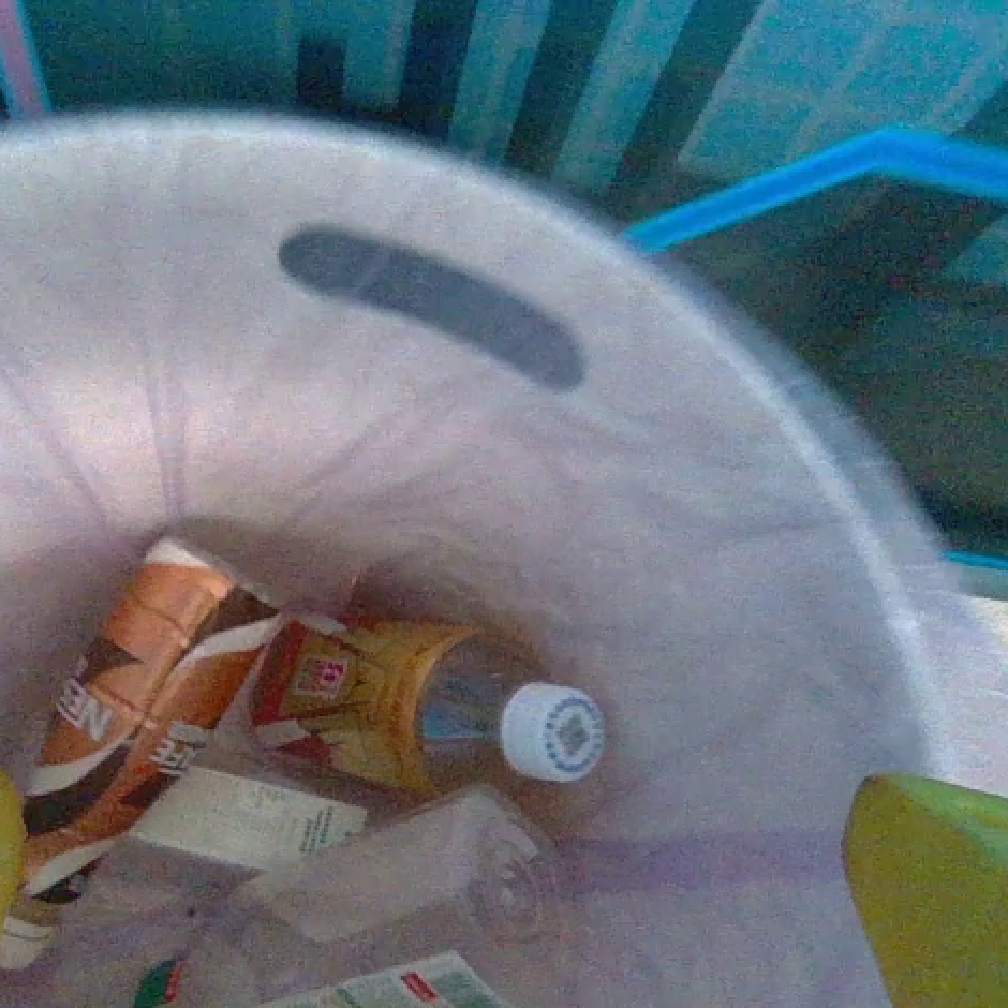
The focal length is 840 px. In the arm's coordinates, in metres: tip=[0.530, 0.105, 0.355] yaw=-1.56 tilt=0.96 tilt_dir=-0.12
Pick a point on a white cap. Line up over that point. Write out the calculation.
White cap: pixel (550, 723)
Where the gripper would land: (310, 904)
Gap right in the image: about 0.068 m
Gap up in the image: about 0.051 m
Image right, in the arm's axes = (cos(yaw), sin(yaw)) = (cos(-1.56), sin(-1.56)) = (0.011, -1.000)
Image up, in the arm's axes = (-sin(yaw), cos(yaw)) = (1.000, 0.011)
Move = gap right * image right + gap up * image up = 0.068 * (0.011, -1.000) + 0.051 * (1.000, 0.011) = (0.052, -0.067) m
Goal = tip + move = (0.530, 0.105) + (0.052, -0.067) = (0.582, 0.038) m
Distance to move = sqrt(0.052^2 + (-0.067)^2) = 0.085 m
Lined up before moving (within 0.02 m)? 0.085 >= 0.02, so no
